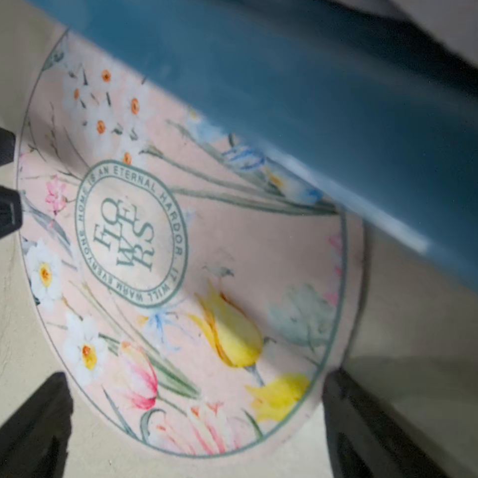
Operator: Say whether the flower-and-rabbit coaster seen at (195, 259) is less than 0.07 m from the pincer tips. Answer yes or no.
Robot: Yes.
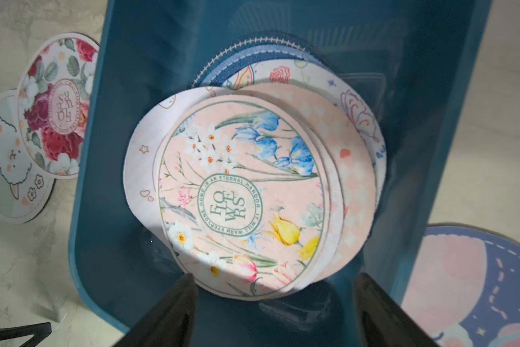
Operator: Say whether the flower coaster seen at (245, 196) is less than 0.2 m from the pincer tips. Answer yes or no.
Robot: Yes.
